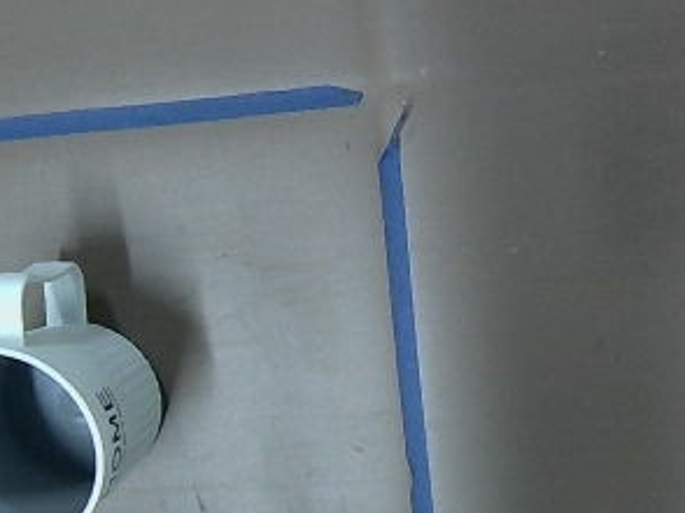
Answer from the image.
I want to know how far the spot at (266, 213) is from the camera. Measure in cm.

Depth: 41.7 cm.

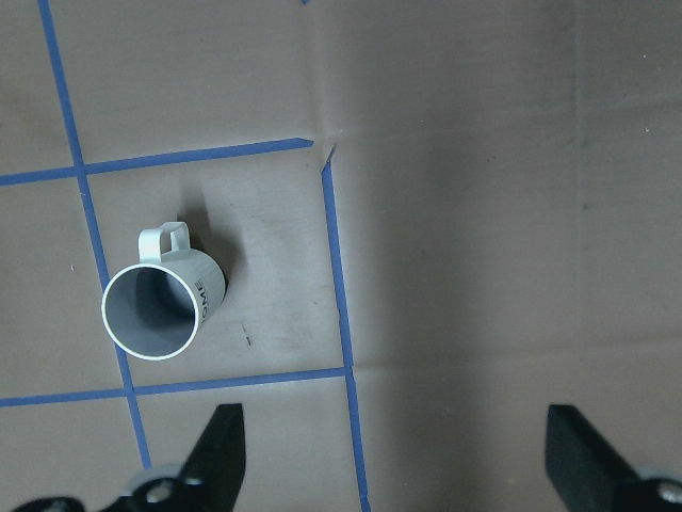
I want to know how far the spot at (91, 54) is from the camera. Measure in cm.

Depth: 46.0 cm.

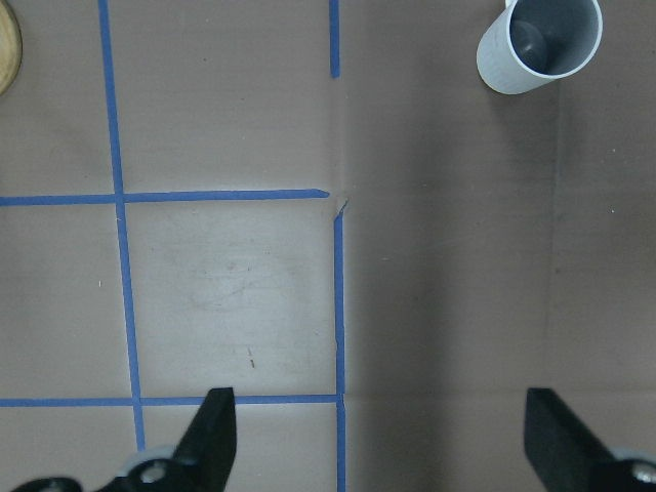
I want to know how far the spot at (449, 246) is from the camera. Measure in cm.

Depth: 52.8 cm.

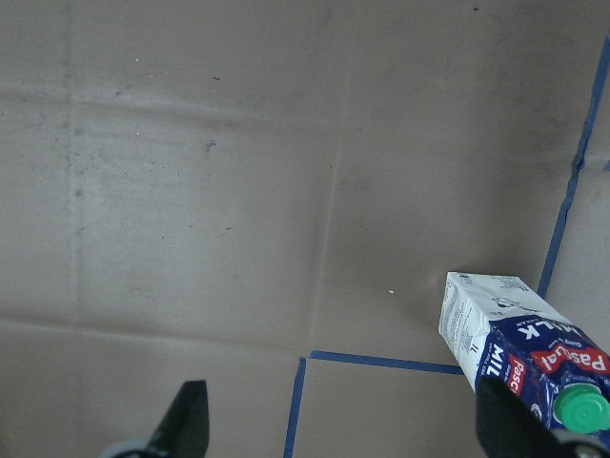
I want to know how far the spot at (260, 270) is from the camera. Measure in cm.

Depth: 44.9 cm.

